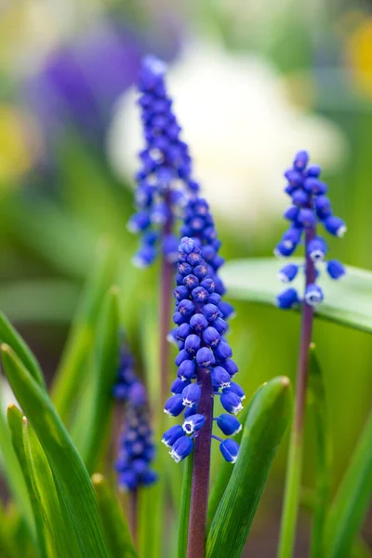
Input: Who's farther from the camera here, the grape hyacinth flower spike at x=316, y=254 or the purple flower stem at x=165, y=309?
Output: The purple flower stem is the farther one.
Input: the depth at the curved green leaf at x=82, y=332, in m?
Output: Maybe 0.298 m.
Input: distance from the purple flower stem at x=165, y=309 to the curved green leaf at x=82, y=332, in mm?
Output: Around 36 mm.
